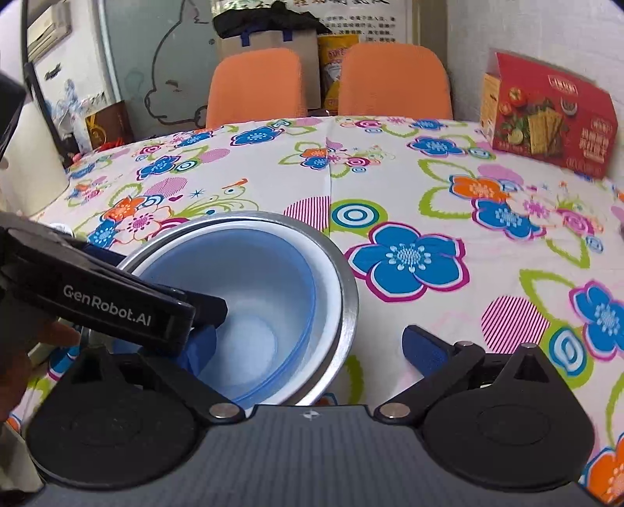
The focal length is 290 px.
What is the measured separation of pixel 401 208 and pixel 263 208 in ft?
0.418

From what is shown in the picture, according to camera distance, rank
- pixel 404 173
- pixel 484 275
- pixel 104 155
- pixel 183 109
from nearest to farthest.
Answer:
1. pixel 484 275
2. pixel 404 173
3. pixel 104 155
4. pixel 183 109

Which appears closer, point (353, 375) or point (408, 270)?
point (353, 375)

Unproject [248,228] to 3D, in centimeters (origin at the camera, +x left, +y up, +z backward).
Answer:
(3.3, 1.4, -14.5)

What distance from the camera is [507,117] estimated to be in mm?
315

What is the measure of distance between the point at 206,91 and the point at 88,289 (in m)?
1.634

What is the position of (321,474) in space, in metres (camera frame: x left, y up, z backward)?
(-0.001, -0.037, -0.039)

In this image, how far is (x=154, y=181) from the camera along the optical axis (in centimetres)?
35.4

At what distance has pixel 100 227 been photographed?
0.277 metres

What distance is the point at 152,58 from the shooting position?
1.182 meters

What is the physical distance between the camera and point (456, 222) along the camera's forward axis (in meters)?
0.229

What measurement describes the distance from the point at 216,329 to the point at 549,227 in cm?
29.9

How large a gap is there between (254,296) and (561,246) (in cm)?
26.4

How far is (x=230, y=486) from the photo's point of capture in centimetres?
3.5

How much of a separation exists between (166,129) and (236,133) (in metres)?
1.381

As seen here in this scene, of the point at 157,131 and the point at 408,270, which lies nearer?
the point at 408,270

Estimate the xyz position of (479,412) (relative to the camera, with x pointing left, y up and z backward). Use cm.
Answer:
(-3.6, -3.4, -4.9)

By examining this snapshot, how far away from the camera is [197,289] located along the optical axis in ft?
0.500

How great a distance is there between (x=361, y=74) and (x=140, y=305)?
941 millimetres

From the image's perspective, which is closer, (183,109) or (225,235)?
(225,235)

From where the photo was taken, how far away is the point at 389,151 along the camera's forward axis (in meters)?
0.355

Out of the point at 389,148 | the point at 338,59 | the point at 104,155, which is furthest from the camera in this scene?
the point at 338,59

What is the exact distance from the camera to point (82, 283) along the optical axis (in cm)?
7.5
